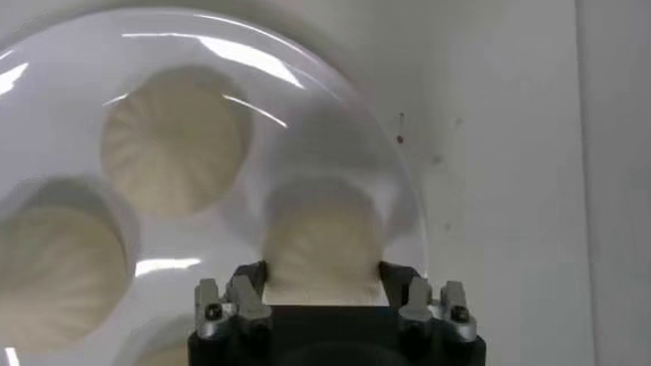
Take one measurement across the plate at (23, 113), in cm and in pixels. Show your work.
Real span ≈ 20.2 cm
Edges: (182, 9), (182, 338)
Apparent span = 338 - 9 = 329 px
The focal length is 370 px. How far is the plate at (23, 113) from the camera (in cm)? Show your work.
Depth = focal length * real span / apparent span = 370 * 20.2 / 329 = 22.7 cm
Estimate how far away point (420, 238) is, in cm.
25.5
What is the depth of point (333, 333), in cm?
14.7
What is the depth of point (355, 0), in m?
0.26
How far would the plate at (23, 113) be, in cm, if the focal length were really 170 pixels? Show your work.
Depth = focal length * real span / apparent span = 170 * 20.2 / 329 = 10.4 cm
